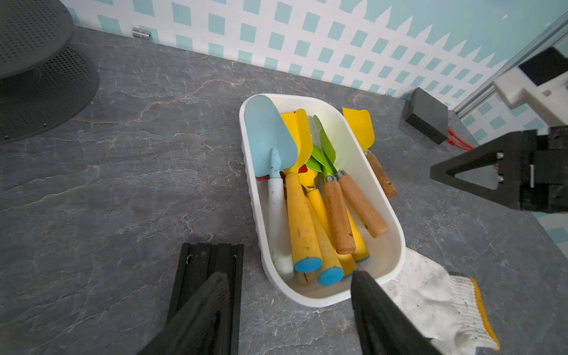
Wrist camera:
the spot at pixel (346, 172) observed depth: 27 cm
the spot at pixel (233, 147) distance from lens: 29 cm
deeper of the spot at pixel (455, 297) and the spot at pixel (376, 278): the spot at pixel (455, 297)
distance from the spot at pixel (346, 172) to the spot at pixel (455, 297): 22 cm
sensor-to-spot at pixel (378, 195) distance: 24 cm
